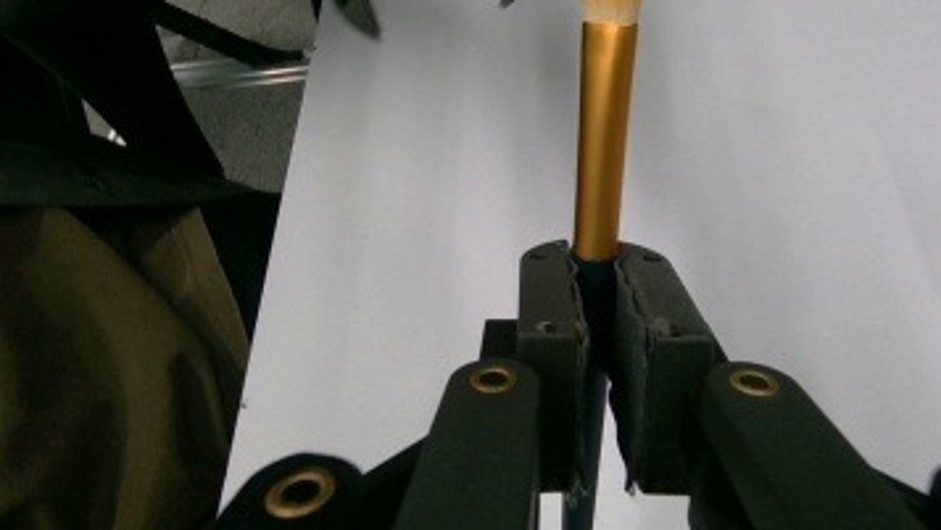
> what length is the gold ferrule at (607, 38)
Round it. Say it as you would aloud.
Four centimetres
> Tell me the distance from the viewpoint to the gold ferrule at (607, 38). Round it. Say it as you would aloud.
Eight centimetres
